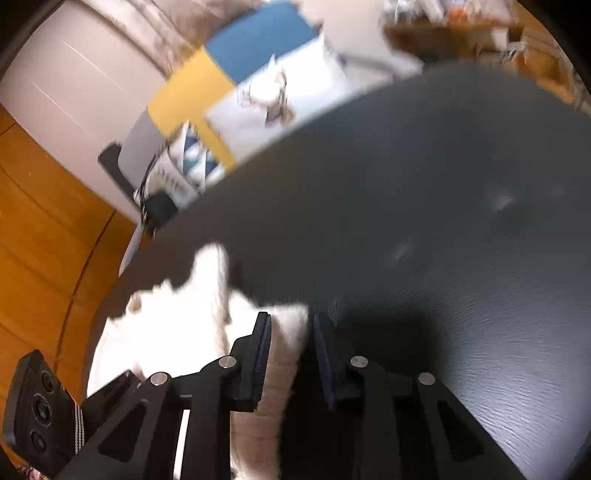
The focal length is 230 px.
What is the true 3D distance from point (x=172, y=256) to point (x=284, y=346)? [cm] Around 29.6 centimeters.
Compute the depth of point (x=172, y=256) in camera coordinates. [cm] Close to 34.2 centimeters.
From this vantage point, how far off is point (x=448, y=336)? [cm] Close to 8.5 centimeters.
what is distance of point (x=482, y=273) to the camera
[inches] It's roughly 3.4 inches from the lens.
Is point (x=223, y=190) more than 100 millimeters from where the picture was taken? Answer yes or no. yes
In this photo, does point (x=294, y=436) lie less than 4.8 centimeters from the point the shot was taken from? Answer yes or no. no
